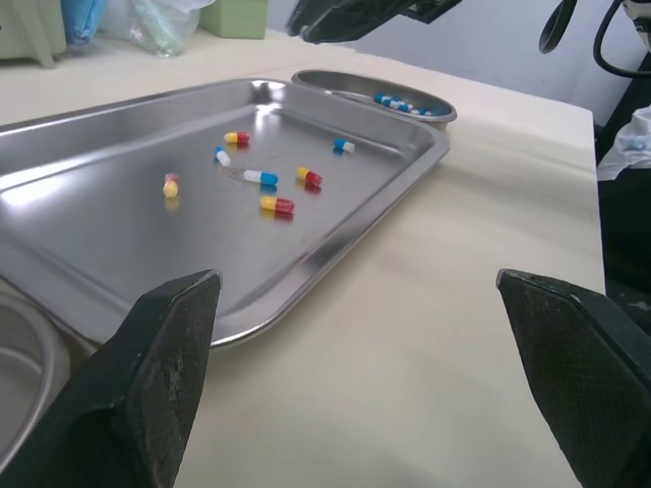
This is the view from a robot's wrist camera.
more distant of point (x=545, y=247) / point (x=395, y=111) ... Point (x=395, y=111).
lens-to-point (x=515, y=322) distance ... 95 millimeters.
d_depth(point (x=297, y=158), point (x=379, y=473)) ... 188 millimeters.
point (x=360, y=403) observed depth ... 139 millimeters.
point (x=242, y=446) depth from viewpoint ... 119 millimeters.
